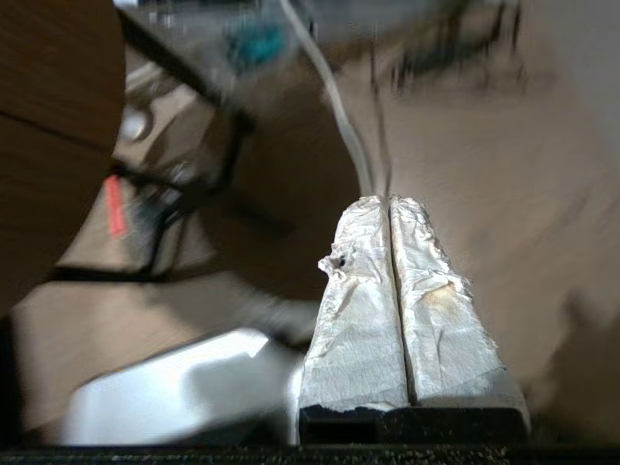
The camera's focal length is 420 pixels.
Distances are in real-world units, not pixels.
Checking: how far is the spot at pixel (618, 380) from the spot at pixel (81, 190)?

roughly 72.1 cm

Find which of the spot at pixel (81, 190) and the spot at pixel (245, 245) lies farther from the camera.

the spot at pixel (245, 245)

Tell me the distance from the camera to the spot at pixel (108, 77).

roughly 33.8 cm

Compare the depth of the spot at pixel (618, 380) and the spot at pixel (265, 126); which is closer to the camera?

the spot at pixel (618, 380)

